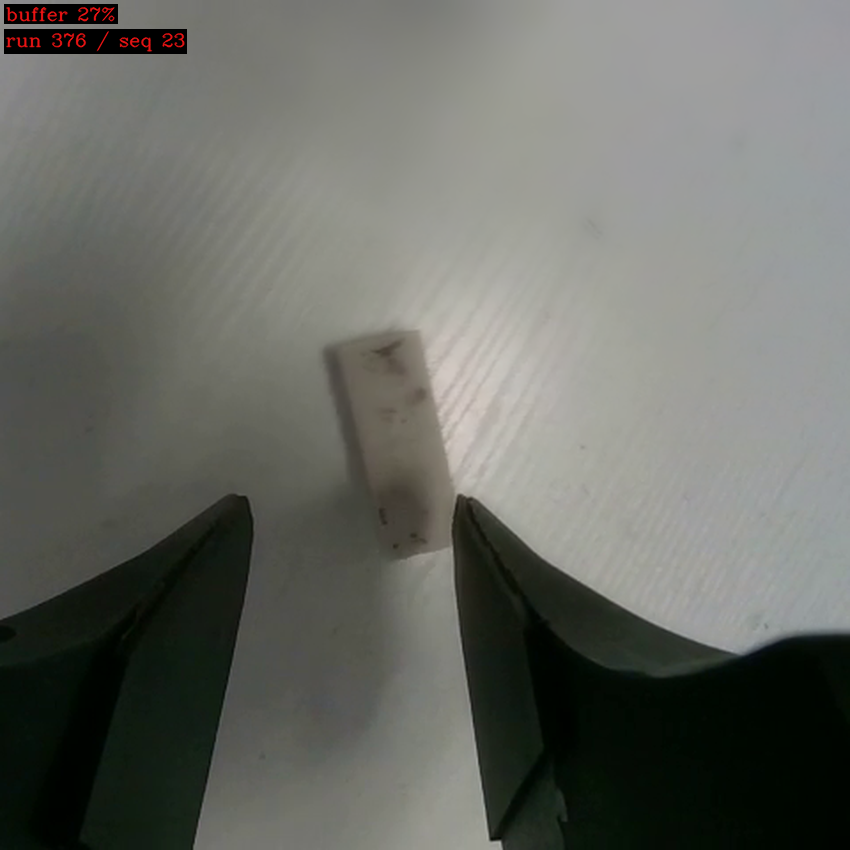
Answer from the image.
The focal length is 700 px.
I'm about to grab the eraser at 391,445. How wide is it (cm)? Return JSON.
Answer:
{"estimate_cm": 2.5}
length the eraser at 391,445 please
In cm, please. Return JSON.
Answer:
{"estimate_cm": 5.5}
